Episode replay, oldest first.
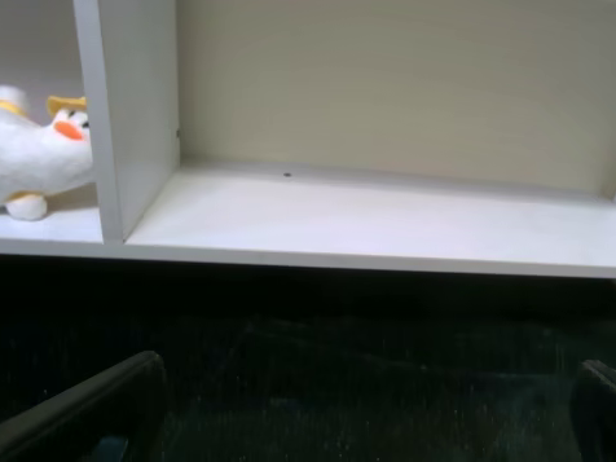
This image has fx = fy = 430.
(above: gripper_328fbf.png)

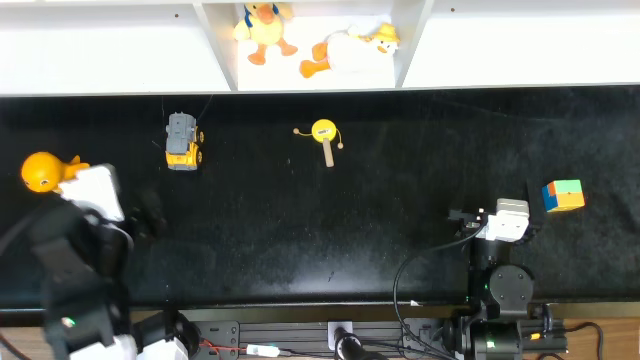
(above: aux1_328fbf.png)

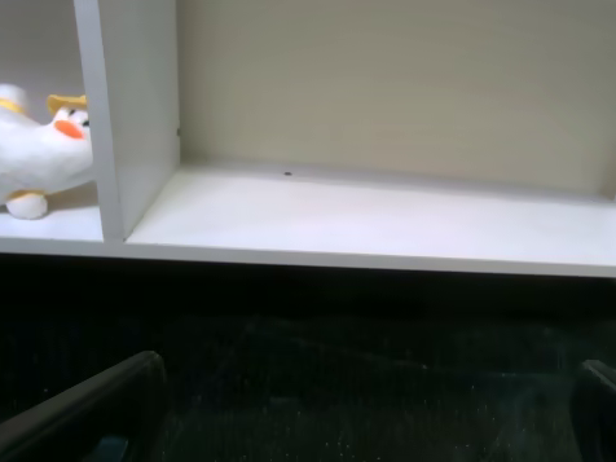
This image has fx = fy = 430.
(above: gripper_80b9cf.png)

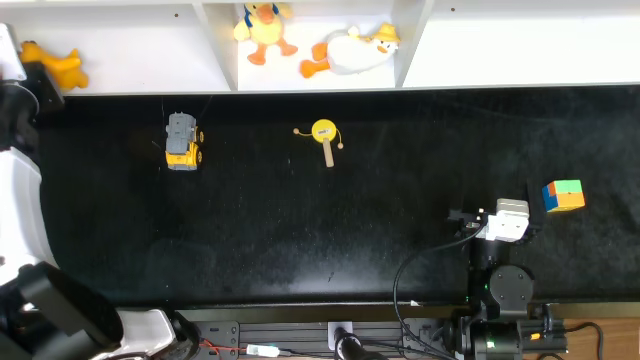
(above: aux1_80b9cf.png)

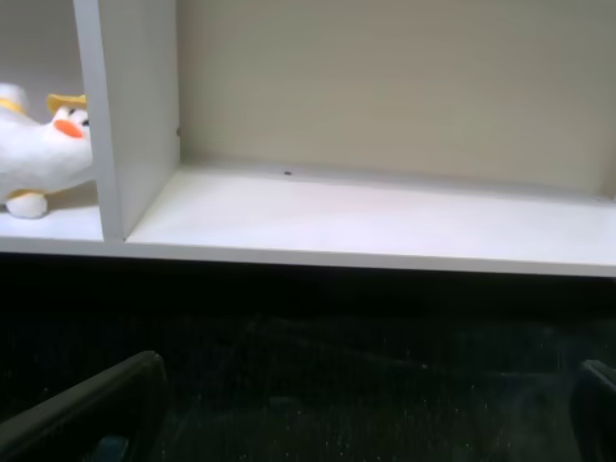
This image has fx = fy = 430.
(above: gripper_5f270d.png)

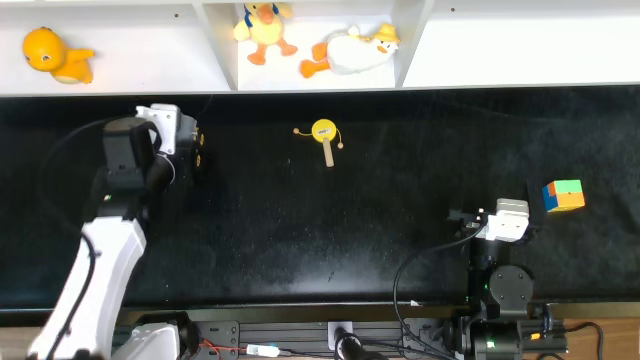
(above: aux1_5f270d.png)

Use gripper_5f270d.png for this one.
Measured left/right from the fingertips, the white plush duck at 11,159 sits 0.252 metres to the left.
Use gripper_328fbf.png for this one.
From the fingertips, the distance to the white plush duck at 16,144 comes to 0.328 metres.
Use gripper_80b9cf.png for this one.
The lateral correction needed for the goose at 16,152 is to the left.
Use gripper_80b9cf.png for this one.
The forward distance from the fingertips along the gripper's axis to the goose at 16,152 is 0.206 metres.
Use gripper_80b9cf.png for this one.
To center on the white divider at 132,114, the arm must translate left.
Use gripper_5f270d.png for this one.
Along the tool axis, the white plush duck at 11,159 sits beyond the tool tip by 0.203 metres.
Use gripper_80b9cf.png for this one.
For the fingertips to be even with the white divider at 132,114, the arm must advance 0.224 metres.
